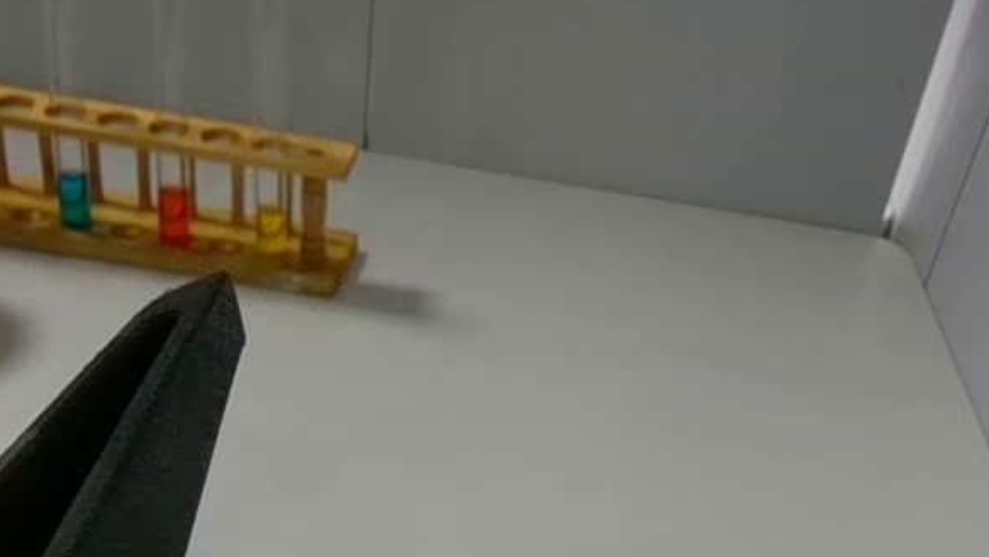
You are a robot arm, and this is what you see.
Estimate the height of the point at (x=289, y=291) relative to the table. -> about 0.0 cm
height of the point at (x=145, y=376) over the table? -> about 28.8 cm
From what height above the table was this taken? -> about 35.3 cm
